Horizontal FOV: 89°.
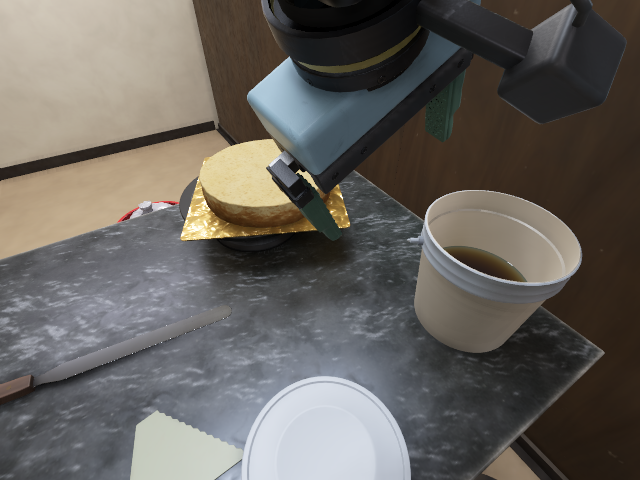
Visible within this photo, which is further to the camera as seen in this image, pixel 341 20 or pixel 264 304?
pixel 264 304

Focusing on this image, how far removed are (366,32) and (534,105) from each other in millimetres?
62

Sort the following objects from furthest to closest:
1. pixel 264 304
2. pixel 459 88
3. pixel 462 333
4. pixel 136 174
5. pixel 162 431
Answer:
pixel 136 174 > pixel 264 304 > pixel 462 333 > pixel 162 431 > pixel 459 88

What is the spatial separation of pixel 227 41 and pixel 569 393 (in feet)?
8.545

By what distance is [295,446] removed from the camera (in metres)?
0.405

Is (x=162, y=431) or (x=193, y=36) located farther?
(x=193, y=36)

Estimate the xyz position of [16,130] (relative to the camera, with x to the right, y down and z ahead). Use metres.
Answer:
(-2.275, -0.821, 2.451)

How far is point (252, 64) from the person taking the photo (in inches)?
79.67

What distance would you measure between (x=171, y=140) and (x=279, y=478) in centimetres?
323.5

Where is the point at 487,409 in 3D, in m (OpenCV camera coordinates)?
(0.229, 0.232, 0.447)

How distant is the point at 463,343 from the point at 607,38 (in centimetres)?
47.0

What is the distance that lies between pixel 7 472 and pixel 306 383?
1.232ft

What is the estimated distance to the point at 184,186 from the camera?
2.477 metres

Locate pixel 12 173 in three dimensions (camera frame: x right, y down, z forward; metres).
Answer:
(-2.422, -0.524, 2.575)

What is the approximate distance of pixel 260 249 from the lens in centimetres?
67.8

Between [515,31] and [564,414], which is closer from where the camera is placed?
[515,31]

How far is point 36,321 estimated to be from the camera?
1.830 ft

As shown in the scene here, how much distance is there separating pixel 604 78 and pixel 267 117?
12.3 centimetres

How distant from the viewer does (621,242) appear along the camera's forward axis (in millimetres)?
702

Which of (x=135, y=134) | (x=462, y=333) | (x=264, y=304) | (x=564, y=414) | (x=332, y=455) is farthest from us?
(x=135, y=134)

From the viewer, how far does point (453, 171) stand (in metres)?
1.012

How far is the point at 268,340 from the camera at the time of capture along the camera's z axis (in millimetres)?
527

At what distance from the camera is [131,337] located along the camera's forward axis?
0.533m
